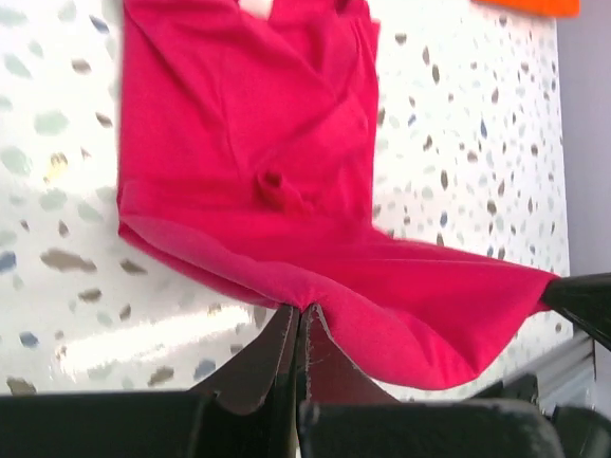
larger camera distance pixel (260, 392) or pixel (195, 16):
Pixel (195, 16).
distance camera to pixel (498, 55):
53.2 centimetres.
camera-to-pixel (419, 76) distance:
44.9 centimetres.
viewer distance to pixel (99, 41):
28.2 centimetres.
